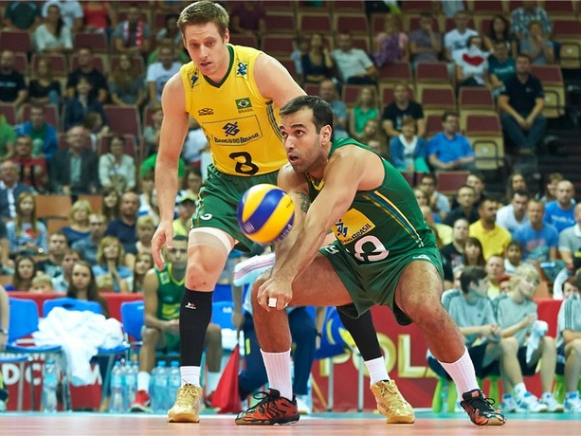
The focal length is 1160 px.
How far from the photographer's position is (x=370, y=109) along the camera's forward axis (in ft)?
53.7

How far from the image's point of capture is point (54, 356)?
413 inches

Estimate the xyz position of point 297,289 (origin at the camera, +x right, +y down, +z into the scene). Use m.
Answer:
(0.04, 0.39, 6.25)

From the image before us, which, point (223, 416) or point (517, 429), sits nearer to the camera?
point (517, 429)

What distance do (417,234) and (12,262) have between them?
744cm

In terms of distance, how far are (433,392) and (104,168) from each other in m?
5.75

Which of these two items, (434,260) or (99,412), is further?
(99,412)

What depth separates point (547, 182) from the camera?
15.2m

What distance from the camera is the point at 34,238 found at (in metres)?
13.3

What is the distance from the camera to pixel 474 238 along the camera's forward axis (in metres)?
12.0

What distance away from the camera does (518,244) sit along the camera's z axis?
12407 millimetres

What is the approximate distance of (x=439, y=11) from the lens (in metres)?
19.1

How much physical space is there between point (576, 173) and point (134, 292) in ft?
27.6

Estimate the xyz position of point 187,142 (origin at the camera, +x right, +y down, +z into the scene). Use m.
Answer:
(-1.37, -1.00, 15.35)

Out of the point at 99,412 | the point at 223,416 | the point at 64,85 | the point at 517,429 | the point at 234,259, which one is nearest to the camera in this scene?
the point at 517,429

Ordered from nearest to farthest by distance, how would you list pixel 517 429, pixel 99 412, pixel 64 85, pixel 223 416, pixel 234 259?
1. pixel 517 429
2. pixel 223 416
3. pixel 99 412
4. pixel 234 259
5. pixel 64 85

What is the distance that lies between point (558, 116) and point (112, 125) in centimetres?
698

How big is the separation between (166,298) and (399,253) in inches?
173

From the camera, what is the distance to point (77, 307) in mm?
10582

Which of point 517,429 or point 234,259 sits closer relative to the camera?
point 517,429

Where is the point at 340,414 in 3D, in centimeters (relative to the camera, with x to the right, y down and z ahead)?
(43, 167, 981)

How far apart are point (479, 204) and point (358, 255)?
803cm

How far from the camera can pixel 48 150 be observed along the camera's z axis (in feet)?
50.0
